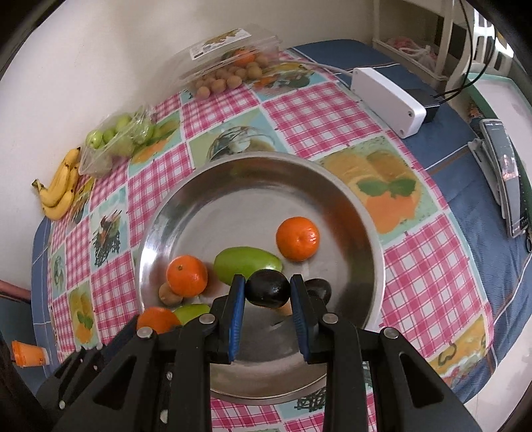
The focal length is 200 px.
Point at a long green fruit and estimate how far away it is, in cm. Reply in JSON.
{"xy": [248, 263], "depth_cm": 16.2}
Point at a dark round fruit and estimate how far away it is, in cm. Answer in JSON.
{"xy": [268, 288], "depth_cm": 11.1}
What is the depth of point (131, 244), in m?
0.24
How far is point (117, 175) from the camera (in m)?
0.29
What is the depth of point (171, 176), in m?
0.26
